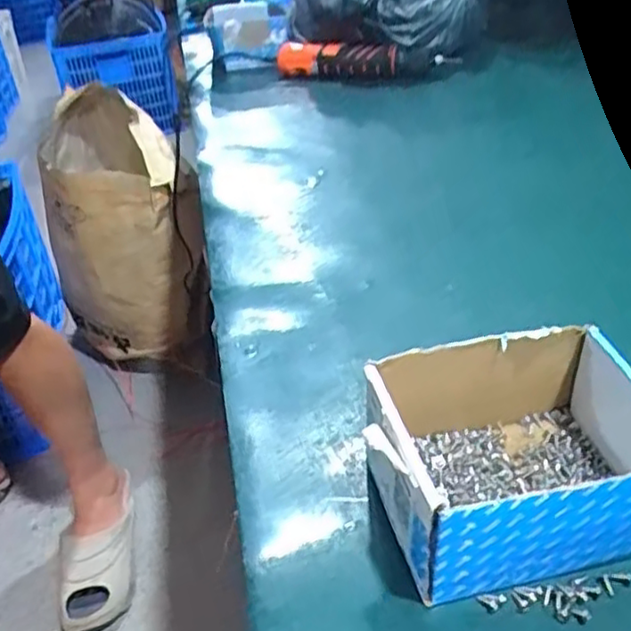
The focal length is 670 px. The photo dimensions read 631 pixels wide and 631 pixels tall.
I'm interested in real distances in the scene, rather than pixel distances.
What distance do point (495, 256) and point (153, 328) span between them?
936 mm

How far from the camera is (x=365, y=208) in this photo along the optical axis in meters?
0.642

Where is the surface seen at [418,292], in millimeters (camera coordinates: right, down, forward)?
(84, -18, 547)

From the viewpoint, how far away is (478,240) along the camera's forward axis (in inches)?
24.58

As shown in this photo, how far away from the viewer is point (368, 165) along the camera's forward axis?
70.0 centimetres

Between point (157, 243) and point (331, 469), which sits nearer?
point (331, 469)

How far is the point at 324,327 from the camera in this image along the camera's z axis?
0.499 meters

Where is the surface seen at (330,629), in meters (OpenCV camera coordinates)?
(0.007, 0.149, 0.320)

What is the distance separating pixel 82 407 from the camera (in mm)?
1060

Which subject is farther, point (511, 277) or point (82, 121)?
point (82, 121)

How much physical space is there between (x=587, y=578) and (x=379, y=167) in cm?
47.0

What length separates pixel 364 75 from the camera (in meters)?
0.874

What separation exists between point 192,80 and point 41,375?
475 millimetres

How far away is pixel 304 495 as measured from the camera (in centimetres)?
38.3

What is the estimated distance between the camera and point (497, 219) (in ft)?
2.121

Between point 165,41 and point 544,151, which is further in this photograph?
point 165,41

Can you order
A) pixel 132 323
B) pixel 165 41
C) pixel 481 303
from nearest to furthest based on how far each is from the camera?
pixel 481 303, pixel 132 323, pixel 165 41

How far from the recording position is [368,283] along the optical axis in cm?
53.5

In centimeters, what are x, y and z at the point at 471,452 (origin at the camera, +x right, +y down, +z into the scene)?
(9.0, 7.9, 38.7)

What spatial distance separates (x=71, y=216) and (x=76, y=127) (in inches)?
6.67

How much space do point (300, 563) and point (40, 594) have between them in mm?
951

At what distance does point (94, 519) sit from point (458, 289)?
858 millimetres

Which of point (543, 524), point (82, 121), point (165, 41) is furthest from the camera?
point (165, 41)
